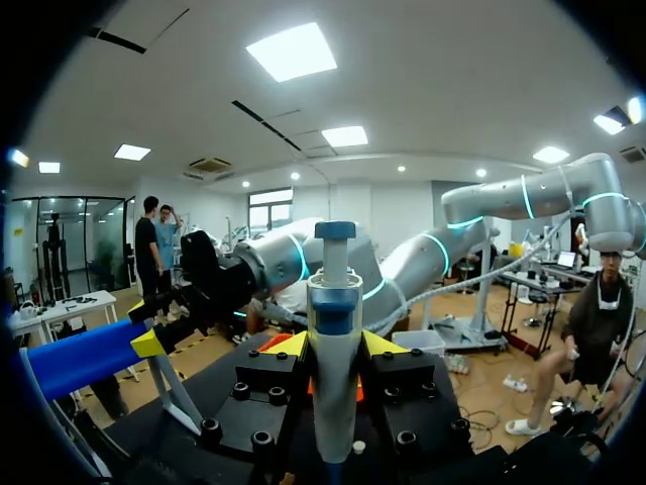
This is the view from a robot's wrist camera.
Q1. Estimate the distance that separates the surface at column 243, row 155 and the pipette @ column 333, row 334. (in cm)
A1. ~402.3 cm

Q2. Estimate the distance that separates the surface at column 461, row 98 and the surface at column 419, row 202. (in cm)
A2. ~348.3 cm

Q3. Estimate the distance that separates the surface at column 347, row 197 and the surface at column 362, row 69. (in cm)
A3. ~388.0 cm

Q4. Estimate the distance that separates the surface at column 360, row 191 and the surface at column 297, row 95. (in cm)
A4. ~353.9 cm

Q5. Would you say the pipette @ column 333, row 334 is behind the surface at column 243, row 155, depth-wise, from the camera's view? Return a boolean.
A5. false

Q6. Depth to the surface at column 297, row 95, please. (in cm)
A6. ~181.2 cm

